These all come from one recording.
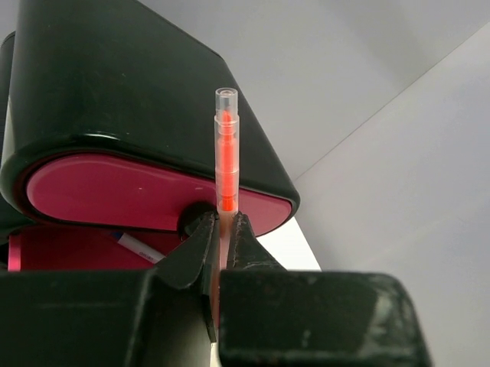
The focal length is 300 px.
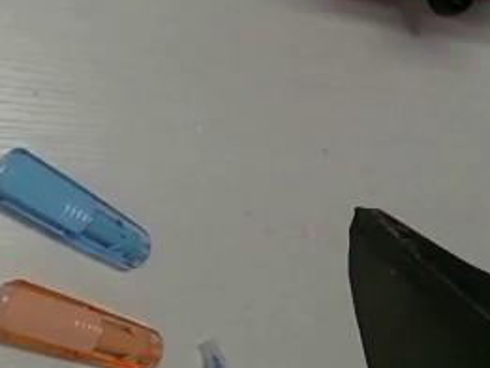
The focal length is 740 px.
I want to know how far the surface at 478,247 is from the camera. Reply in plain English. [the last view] From where the picture was taken, the surface at 478,247 is about 518 mm away.
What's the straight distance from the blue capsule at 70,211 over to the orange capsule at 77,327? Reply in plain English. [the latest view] The distance separating the blue capsule at 70,211 and the orange capsule at 77,327 is roughly 53 mm.
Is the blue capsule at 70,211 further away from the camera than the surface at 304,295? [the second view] No.
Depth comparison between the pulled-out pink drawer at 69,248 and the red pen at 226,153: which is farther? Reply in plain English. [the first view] Of the pulled-out pink drawer at 69,248 and the red pen at 226,153, the one sitting further away is the pulled-out pink drawer.
